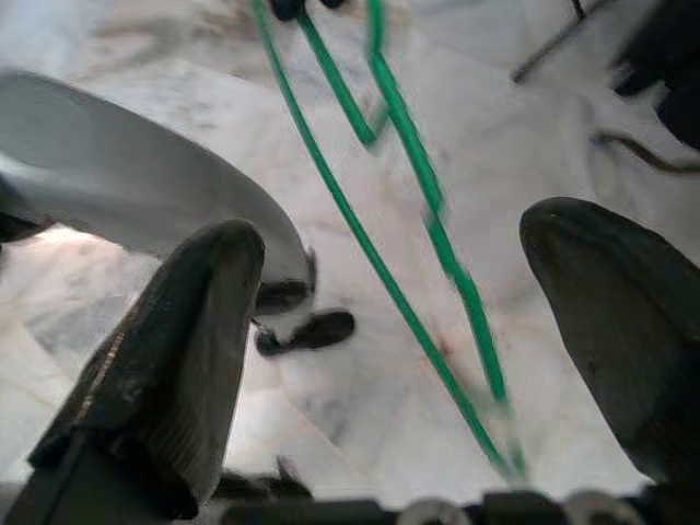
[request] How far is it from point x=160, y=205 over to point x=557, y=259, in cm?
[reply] 21.5 cm.
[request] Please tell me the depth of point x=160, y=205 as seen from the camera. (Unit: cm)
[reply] 24.3 cm.
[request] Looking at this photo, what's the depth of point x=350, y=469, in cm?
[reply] 66.9 cm.
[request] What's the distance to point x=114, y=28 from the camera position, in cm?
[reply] 92.5 cm.
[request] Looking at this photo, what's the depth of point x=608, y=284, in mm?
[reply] 72 mm.
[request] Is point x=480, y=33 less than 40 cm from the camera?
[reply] No.
